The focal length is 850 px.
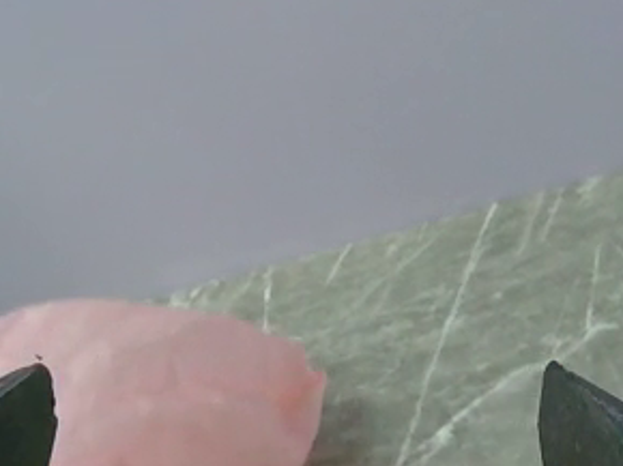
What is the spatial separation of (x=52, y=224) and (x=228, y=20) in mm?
322

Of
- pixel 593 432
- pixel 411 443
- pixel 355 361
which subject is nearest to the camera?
pixel 593 432

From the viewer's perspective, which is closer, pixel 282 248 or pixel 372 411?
pixel 372 411

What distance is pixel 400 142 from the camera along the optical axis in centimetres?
78.4

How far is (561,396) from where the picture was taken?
0.433 ft

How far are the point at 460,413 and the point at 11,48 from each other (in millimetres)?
519

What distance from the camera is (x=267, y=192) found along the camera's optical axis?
2.758 feet

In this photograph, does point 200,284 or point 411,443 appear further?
point 200,284

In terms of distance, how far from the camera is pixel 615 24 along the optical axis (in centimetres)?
68.5

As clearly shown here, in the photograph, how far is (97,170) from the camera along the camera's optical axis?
2.819 ft

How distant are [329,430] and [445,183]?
272mm

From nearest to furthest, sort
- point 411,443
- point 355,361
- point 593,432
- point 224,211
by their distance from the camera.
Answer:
point 593,432 < point 411,443 < point 355,361 < point 224,211

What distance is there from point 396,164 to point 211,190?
189mm

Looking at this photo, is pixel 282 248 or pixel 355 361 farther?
pixel 282 248

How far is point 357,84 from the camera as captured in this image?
29.69 inches

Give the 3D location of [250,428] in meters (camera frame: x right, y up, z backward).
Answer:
(-0.041, -0.133, -0.568)

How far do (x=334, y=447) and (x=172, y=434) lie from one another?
0.493 feet

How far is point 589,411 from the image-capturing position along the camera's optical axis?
11.8 centimetres

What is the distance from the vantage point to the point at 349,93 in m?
0.762

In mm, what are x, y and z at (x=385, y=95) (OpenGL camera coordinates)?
(66, 121, -756)

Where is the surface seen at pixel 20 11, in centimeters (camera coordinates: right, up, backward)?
(-25.9, 19.6, -76.4)

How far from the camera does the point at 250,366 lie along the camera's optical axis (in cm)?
59.1

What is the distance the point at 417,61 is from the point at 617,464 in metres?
0.653
